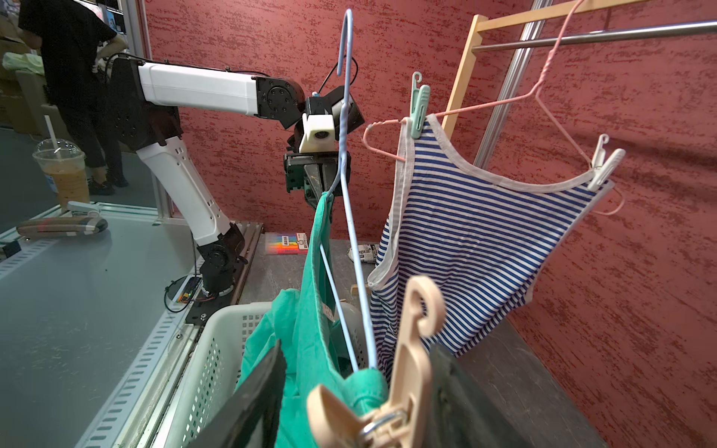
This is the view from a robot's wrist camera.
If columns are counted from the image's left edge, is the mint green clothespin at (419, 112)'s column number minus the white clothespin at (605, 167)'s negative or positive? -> negative
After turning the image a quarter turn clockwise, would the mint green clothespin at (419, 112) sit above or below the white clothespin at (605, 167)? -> above
